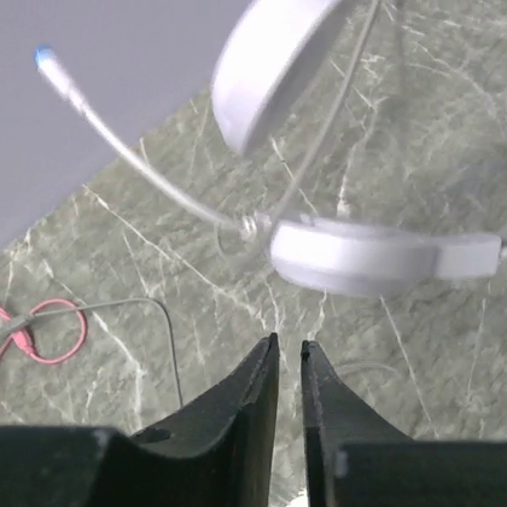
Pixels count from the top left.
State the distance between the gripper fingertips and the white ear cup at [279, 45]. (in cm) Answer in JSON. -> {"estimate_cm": 13.1}
